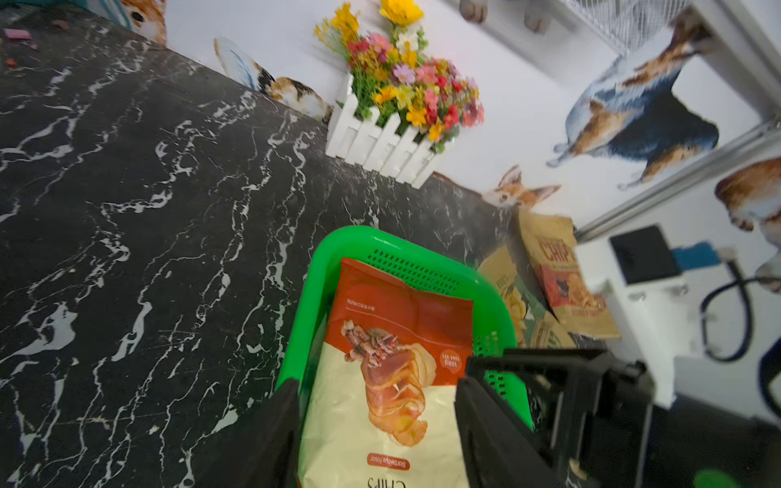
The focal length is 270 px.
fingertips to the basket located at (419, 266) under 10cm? No
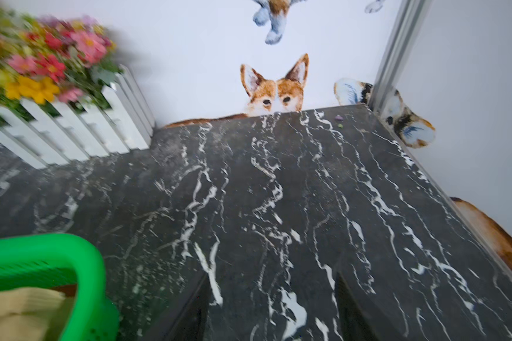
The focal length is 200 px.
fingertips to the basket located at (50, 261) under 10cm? No
